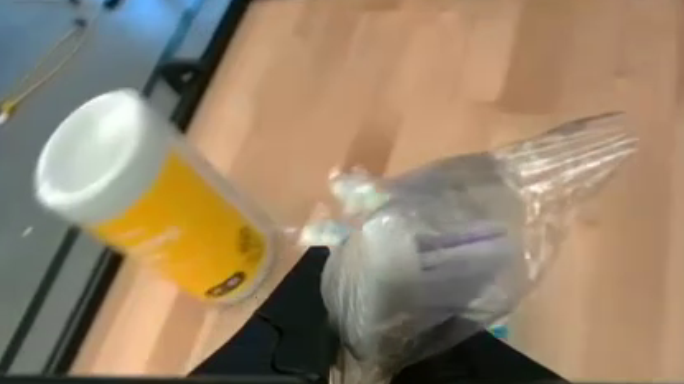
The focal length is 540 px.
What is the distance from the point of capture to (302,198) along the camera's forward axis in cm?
56.0

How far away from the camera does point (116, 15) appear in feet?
8.827

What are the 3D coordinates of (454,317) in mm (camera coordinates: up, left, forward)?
(-16, -14, 72)

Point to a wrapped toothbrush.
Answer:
[449, 248]

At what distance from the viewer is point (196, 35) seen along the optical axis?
2326 millimetres

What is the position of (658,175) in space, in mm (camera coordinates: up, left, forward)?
(13, -248, 446)

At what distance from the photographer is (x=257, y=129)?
0.635 metres

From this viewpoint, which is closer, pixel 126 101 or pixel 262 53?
pixel 126 101

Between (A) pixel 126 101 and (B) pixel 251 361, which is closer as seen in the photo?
(B) pixel 251 361

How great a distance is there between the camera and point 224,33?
2.426 ft

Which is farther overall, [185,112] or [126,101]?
[185,112]

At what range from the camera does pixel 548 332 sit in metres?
0.416

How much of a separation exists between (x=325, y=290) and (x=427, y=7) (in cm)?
60.8

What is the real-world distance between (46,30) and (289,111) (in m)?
2.905

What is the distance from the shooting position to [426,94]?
1.872ft

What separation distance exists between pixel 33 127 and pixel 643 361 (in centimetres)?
269.5

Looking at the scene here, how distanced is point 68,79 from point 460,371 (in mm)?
2899

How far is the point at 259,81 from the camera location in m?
0.679
